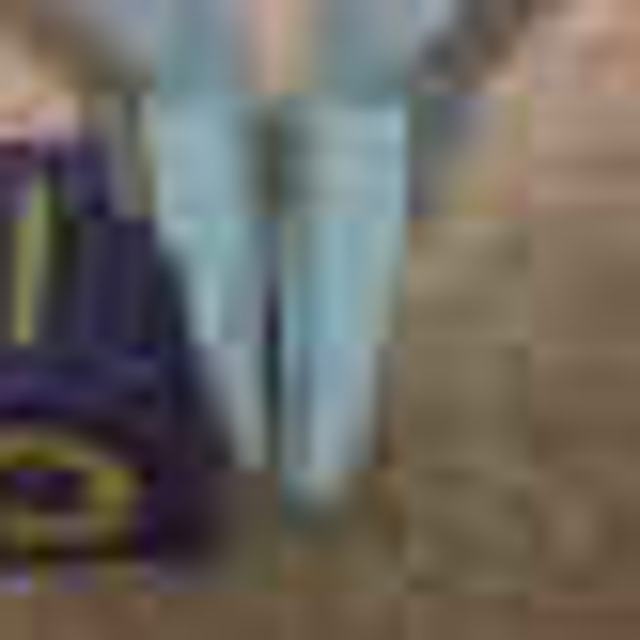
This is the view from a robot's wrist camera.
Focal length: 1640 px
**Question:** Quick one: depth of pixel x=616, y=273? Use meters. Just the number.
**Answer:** 0.218

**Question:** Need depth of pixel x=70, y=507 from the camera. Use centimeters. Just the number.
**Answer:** 17.6

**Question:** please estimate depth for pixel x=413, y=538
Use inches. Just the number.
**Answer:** 7.7

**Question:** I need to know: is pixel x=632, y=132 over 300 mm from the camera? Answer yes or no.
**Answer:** no

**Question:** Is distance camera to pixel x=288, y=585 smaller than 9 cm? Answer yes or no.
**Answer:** no

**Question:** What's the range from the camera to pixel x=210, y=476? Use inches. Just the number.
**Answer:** 7.3

